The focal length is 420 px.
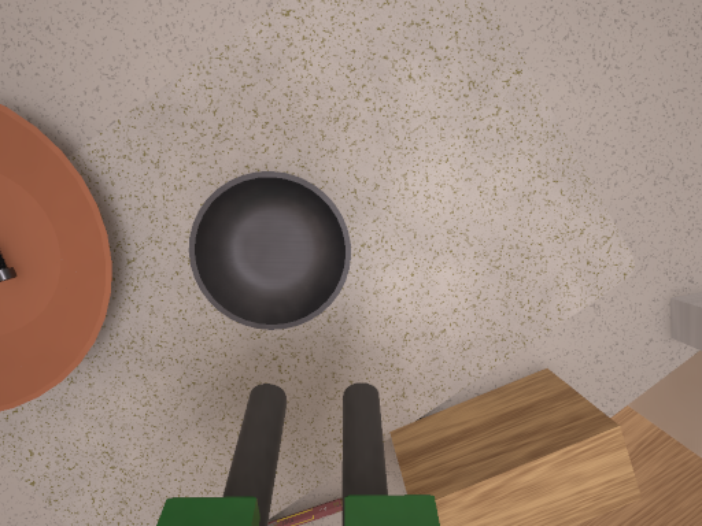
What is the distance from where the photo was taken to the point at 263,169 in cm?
23.4

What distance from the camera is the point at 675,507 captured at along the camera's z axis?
1110 millimetres

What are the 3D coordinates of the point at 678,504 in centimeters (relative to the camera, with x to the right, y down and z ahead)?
(86.9, 64.3, 110.9)

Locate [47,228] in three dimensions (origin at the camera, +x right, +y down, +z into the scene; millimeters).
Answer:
(-166, -19, 228)

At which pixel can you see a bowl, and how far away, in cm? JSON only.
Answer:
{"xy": [269, 249], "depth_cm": 23.8}

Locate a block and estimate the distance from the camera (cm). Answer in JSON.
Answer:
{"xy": [518, 458], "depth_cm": 20.7}

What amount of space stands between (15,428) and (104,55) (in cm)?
22.3

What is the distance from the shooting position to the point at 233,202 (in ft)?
0.738

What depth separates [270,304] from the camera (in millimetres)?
238

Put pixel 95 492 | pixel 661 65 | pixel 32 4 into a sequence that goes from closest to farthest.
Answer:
pixel 32 4 → pixel 661 65 → pixel 95 492

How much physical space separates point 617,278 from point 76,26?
34.0 centimetres

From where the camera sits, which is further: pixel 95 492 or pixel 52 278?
pixel 95 492

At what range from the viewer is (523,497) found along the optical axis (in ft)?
0.675

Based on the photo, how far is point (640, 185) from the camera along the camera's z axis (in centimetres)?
25.3

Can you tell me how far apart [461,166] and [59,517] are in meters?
0.329

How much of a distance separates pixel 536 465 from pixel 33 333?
0.908ft

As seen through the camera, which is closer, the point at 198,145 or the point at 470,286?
the point at 198,145

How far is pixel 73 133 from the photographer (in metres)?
0.227

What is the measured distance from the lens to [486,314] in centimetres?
25.8

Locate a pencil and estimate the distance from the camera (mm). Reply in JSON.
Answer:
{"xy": [309, 514], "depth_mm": 267}
